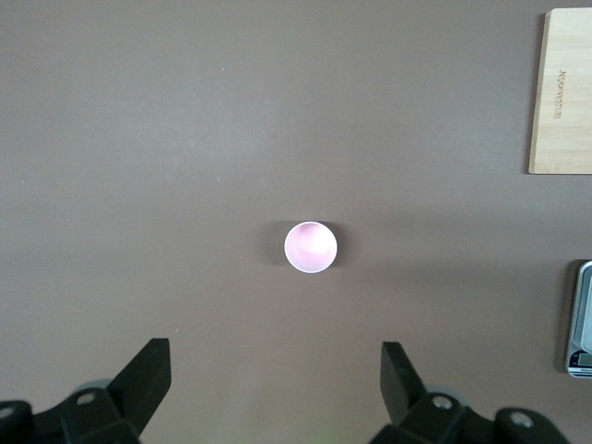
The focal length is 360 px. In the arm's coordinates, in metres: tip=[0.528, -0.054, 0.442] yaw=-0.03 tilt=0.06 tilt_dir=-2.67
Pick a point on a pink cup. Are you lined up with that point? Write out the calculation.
Pink cup: pixel (311, 244)
Spot straight below the gripper: (306, 233)
Offset right in the picture ≈ 0.008 m
Offset up in the picture ≈ -0.019 m
Picture right, in the arm's axes = (cos(yaw), sin(yaw)) = (cos(-0.03), sin(-0.03)) = (1.000, -0.030)
Picture up, in the arm's axes = (-sin(yaw), cos(yaw)) = (0.030, 1.000)
Move = offset right · picture right + offset up · picture up = 0.008 · (1.000, -0.030) + (-0.019) · (0.030, 1.000) = (0.007, -0.019) m
Goal = tip + move = (0.528, -0.054) + (0.007, -0.019) = (0.535, -0.073) m
Distance to move = √(0.007² + (-0.019)²) = 0.02025 m
Lined up (within 0.02 m)? 0.02025 ≥ 0.02, so no
